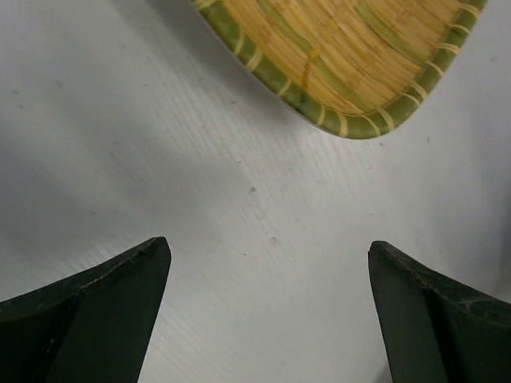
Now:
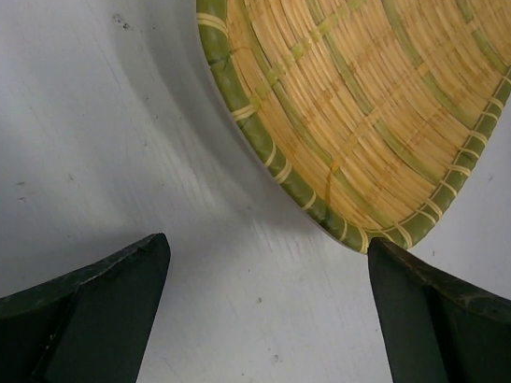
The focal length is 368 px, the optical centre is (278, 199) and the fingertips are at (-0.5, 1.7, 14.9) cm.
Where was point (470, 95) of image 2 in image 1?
out of view
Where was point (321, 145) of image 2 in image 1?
[298, 33]
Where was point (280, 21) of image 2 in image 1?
out of view
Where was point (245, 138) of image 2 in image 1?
[211, 28]
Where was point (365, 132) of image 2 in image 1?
[346, 15]
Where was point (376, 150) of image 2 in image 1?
[358, 34]
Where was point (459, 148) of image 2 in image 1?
[447, 25]
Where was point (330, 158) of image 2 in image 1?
[308, 45]
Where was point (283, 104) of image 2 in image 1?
out of view
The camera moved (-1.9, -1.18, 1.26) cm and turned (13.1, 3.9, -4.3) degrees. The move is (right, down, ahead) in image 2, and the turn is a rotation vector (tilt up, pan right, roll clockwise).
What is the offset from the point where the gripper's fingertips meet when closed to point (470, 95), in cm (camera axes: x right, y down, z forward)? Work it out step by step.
Match in image 1: out of view, so can't triangulate
Depth ~ 21.4 cm
Right of the camera = (x - centre x) * depth / focal length = (470 - 278) * 21.4 / 368 = 11.2 cm
Down from the camera = (y - centre y) * depth / focal length = (95 - 199) * 21.4 / 368 = -6.0 cm
Offset = (right, down, depth) - fingertips = (11.2, -6.0, 21.4) - (-0.5, 1.7, 14.9) = (11.7, -7.7, 6.5) cm
Between the fingers? no
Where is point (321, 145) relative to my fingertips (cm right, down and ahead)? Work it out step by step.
Match in image 1: (298, 33)
Lens distortion: small
With the camera's turn undone = (298, 33) rotated by (-13.1, -3.9, 4.3) degrees = (281, 127)
Shift in x = 281 - 321 = -40 px
Pixels from centre = 281 - 278 = 3 px
Depth = (focal length * move right - pixels from centre * move ahead) / shift = (368 * (-1.9) - 3 * 1.26) / (-40) = (-699.2 - 3.78) / (-40) = -702.98 / (-40) = 17.6 cm
Right of the camera = (x - centre x) * depth / focal length = (321 - 278) * 17.6 / 368 = 2.1 cm
Down from the camera = (y - centre y) * depth / focal length = (145 - 199) * 17.6 / 368 = -2.6 cm
Offset = (right, down, depth) - fingertips = (2.1, -2.6, 17.6) - (-0.5, 1.7, 14.9) = (2.6, -4.3, 2.7) cm
Between the fingers? no
